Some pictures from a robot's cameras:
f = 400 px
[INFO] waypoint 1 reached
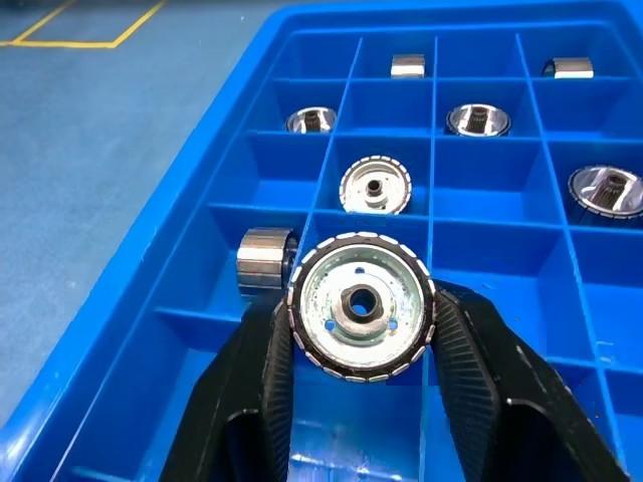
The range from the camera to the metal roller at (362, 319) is 9.6 cm.
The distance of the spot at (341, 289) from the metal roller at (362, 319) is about 1.0 cm.
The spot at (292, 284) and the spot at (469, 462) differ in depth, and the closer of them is the spot at (469, 462).
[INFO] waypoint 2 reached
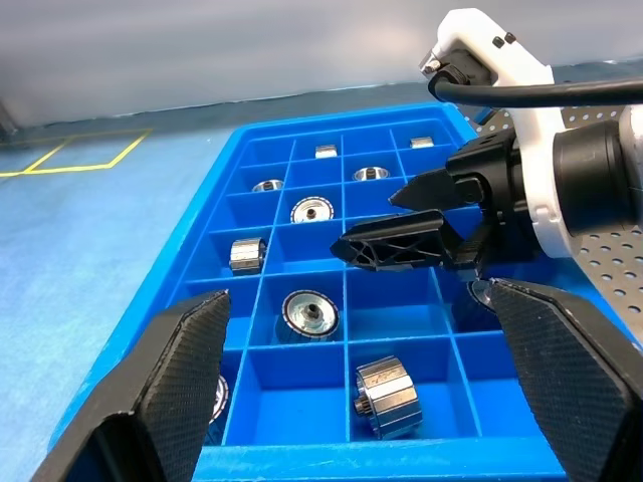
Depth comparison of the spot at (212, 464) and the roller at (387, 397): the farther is the roller at (387, 397).
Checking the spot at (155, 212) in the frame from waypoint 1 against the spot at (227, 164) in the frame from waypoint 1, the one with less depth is the spot at (155, 212) in the frame from waypoint 1.
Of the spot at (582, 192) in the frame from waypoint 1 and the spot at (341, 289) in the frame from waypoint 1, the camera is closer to the spot at (341, 289) in the frame from waypoint 1.
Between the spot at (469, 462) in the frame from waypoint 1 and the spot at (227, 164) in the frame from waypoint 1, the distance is 16.6 cm.
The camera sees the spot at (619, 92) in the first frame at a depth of 20.2 cm.
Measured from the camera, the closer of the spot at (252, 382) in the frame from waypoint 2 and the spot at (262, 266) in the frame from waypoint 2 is the spot at (252, 382) in the frame from waypoint 2.
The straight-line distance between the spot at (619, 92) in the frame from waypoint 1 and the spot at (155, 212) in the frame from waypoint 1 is 23.4 cm.
